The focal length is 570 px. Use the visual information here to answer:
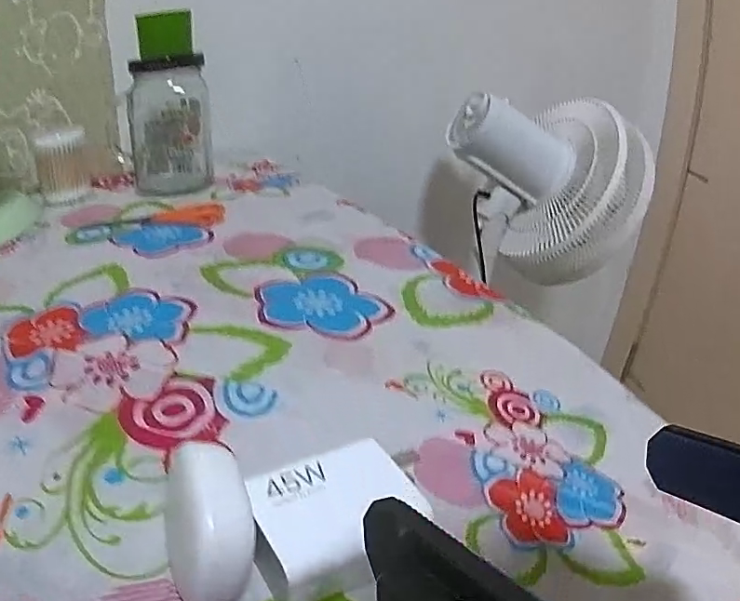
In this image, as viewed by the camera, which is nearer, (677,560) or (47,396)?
(677,560)

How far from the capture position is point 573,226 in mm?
700

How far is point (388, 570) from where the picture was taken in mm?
89

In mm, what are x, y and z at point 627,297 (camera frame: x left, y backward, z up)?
(-604, -1258, 42)

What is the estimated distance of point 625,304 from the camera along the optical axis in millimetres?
1266

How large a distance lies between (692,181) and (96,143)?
108.0 cm

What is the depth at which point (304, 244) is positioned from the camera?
1.425 feet

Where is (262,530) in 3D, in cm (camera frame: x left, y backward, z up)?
(3.2, -16.2, -7.0)

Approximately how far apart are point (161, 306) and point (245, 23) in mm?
461

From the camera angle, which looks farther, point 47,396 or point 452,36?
point 452,36

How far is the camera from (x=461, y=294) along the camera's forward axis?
383 mm

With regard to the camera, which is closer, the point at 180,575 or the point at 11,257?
the point at 180,575

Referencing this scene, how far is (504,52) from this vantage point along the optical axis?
0.852 m

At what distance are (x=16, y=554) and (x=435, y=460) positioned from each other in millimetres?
175

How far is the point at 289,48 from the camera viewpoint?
0.680 meters

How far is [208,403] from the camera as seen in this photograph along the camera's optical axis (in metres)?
0.256

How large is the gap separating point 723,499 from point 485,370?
18.1 centimetres

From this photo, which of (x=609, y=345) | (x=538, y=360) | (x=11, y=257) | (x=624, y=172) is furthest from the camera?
(x=609, y=345)

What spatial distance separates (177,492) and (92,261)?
0.288m

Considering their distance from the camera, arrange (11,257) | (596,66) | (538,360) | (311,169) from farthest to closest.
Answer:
(596,66) → (311,169) → (11,257) → (538,360)

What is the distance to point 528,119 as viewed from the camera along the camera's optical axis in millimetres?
721

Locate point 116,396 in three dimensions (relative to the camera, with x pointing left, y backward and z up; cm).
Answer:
(12.2, -25.5, -4.3)

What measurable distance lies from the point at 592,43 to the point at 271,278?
883 mm
